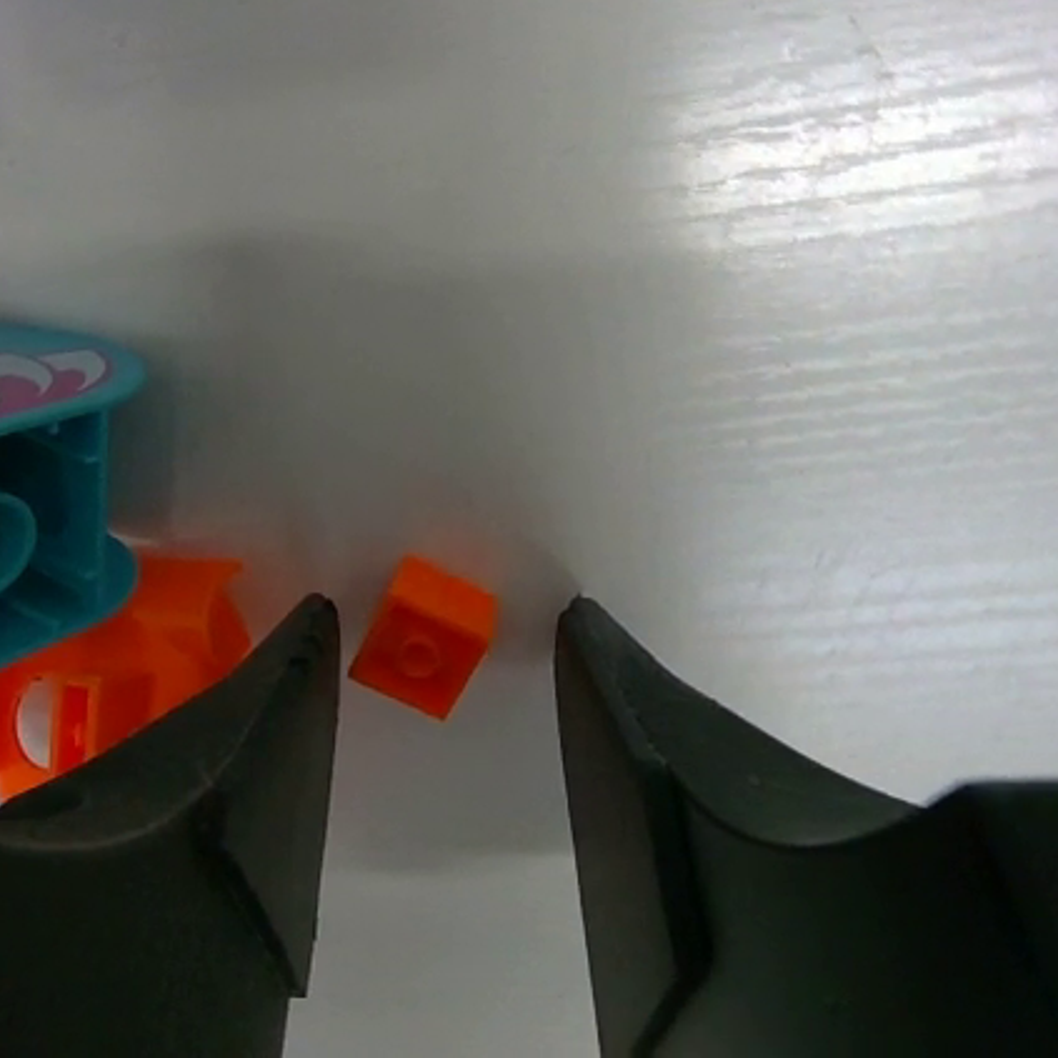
**Question:** Depth reading at the small orange brick near (421, 639) (centimetres)? No need to be exact.
**Answer:** Roughly 14cm.

**Question:** Am I right that the small orange brick near (421, 639) is wider than 3cm? Return a boolean.
**Answer:** false

**Question:** How far are the small orange brick near (421, 639) and the table near (849, 231) from each other (centimetres)? No need to be exact.
**Answer:** Best guess: 8cm.

